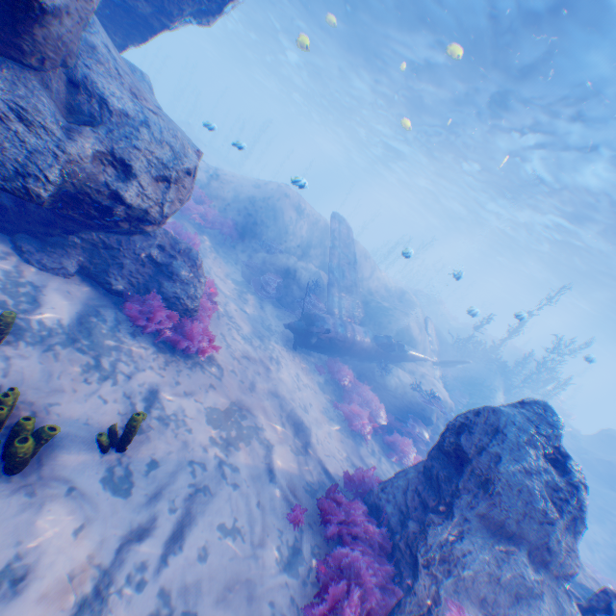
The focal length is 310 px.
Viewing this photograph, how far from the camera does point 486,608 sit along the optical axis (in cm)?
365

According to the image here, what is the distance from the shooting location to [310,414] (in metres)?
8.61

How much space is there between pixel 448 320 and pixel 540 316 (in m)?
52.9

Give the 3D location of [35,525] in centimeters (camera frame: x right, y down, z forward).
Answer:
(-269, 214, 304)

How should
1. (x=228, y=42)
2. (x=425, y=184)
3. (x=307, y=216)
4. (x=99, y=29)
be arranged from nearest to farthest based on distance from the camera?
(x=99, y=29) < (x=307, y=216) < (x=425, y=184) < (x=228, y=42)

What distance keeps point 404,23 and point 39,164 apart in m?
18.0

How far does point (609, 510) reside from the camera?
16.0 m

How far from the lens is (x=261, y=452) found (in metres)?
5.56

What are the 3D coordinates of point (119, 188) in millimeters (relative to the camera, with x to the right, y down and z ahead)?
(-2890, -1840, 4730)

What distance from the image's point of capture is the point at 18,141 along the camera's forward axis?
3686 mm

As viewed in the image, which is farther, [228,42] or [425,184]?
[228,42]

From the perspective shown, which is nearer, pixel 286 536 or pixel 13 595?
pixel 13 595

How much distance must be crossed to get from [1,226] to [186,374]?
4.03 metres

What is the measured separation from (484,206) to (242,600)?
34.6 m

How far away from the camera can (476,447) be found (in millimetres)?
4867

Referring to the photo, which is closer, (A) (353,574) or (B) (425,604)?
(B) (425,604)

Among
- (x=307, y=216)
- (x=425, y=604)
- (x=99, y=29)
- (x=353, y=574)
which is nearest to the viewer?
(x=425, y=604)

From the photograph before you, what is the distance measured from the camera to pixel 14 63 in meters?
3.90

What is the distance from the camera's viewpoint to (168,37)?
7919cm

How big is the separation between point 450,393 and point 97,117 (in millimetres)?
19728

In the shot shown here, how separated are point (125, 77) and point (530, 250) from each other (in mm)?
37866

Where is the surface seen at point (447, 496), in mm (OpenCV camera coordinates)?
(2261, 3059, 5008)

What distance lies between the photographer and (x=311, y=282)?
14148 millimetres
